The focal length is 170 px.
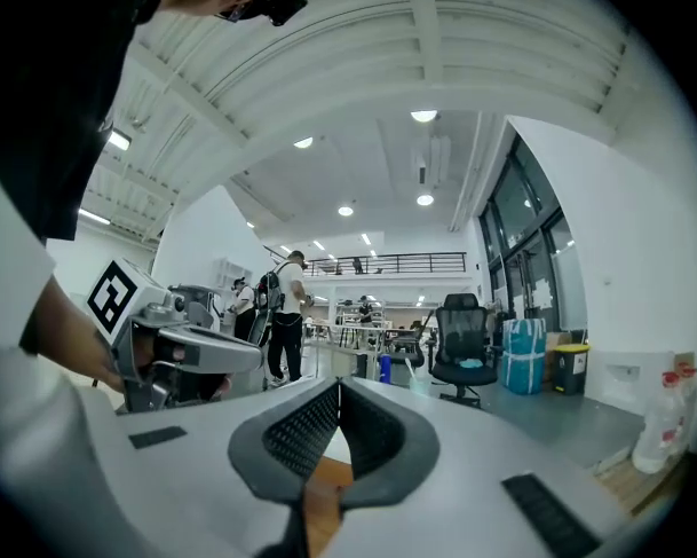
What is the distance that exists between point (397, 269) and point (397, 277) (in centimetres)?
51.8

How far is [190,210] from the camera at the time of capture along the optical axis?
2233 millimetres

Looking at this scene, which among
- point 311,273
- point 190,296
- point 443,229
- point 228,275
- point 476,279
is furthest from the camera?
point 311,273

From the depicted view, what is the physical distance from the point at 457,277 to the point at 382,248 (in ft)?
9.848

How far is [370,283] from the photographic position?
622.5 centimetres

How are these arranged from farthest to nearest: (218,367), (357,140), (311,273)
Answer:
(311,273) → (357,140) → (218,367)

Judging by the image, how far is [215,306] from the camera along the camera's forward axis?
2.090m

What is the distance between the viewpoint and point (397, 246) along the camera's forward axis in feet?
21.832

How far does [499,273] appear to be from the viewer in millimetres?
3801

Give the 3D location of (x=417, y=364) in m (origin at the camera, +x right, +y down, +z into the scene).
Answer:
(0.689, 0.843, 1.537)

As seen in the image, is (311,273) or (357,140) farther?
(311,273)

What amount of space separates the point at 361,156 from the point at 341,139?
75.0 cm

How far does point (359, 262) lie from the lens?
22.532 ft

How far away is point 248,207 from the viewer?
6613mm

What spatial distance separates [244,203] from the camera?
6.369 metres

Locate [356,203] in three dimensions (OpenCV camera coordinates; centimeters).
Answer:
(31.2, -287.4, 632.4)

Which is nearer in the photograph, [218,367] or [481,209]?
[218,367]

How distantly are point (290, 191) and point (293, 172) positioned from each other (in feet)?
3.092

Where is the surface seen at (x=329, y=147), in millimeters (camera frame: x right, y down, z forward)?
(-519, -3714, 4244)

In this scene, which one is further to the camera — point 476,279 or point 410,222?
point 410,222

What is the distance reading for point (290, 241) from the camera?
7.769m

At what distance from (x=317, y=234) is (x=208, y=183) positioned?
5.817m

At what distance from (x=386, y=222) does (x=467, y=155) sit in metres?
3.640
